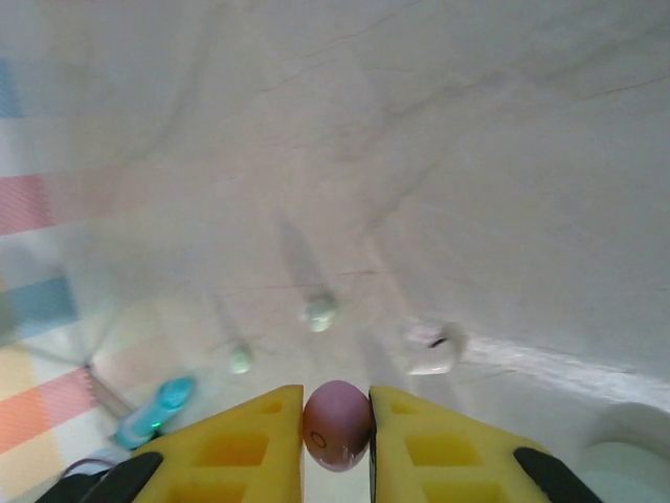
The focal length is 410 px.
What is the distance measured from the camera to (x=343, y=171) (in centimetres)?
21.8

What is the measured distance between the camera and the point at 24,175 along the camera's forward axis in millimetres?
656

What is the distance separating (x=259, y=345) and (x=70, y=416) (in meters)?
0.632

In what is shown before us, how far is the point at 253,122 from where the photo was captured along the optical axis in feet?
0.839

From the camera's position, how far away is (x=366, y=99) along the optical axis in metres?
0.196

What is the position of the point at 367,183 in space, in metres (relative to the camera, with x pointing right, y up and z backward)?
(0.019, 0.035, -0.210)

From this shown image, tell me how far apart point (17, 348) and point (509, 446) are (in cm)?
82.4

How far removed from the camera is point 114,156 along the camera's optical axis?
41.4 centimetres

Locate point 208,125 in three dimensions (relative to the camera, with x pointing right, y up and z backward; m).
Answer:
(-0.086, 0.090, -0.289)

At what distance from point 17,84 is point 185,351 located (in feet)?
1.548

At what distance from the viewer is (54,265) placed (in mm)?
700

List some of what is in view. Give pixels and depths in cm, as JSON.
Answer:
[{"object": "purple earbud", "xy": [336, 428], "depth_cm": 8.2}]

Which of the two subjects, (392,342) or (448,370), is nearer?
(448,370)

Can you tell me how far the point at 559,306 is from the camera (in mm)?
162

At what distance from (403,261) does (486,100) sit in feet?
0.273

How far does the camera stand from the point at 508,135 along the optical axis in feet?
0.519

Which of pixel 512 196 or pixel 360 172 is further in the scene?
pixel 360 172

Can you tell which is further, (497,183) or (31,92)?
(31,92)
